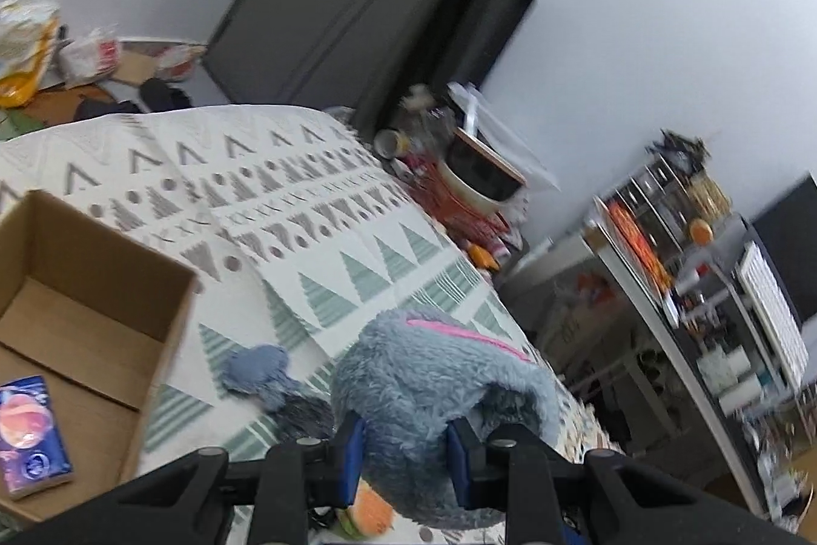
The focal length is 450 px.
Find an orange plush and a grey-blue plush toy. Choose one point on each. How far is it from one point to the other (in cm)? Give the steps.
Orange plush: at (372, 510), depth ≈ 32.7 cm
Grey-blue plush toy: at (429, 384), depth ≈ 13.6 cm
Difference across the image ≈ 13.4 cm
Depth difference = 32.7 − 13.6 = 19.1 cm
Straight-line distance = √(difference across the image² + depth difference²) = √(13.4² + 19.1²) = 23.3 cm
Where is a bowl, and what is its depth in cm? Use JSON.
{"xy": [482, 177], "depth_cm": 72.8}
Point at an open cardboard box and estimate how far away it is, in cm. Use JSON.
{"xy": [49, 348], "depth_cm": 25.4}
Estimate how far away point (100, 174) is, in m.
0.364
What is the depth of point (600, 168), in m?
1.005
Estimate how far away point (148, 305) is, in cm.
29.6
